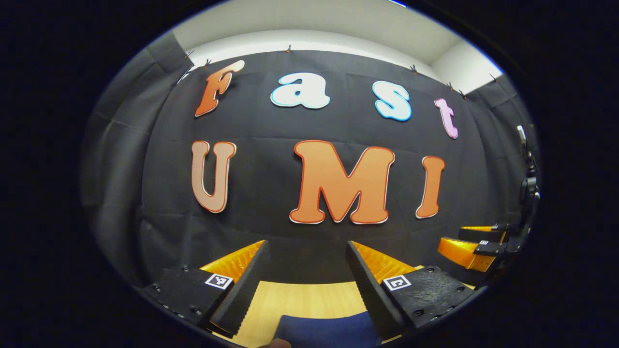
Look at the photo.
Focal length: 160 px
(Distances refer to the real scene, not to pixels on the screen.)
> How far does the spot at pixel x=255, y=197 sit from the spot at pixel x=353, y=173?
364 mm
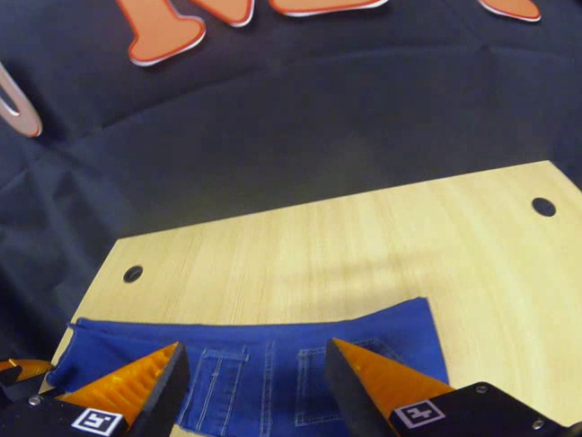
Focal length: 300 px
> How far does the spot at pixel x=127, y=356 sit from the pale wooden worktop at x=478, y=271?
551 mm
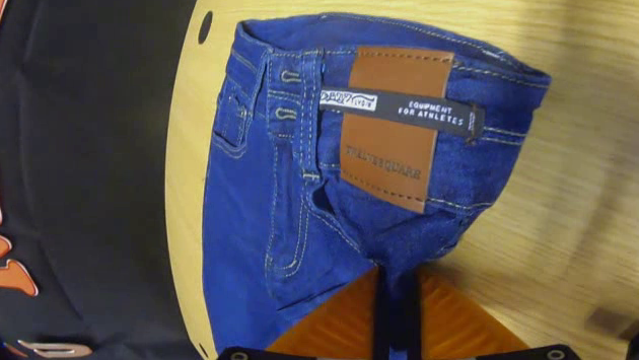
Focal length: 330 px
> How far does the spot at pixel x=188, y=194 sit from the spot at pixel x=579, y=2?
465 mm
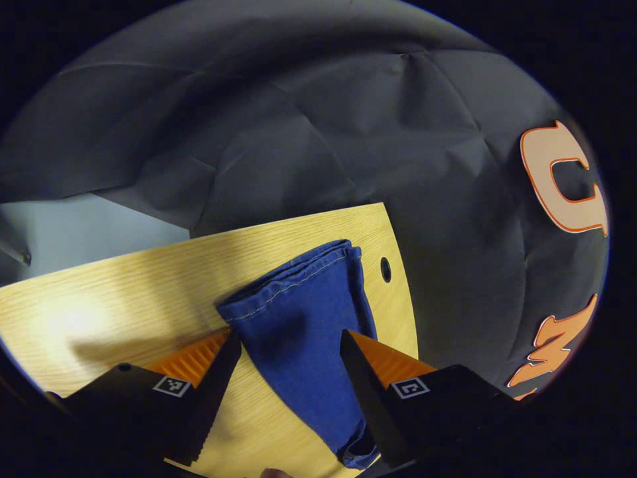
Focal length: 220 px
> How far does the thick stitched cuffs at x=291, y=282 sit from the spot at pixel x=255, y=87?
490 mm
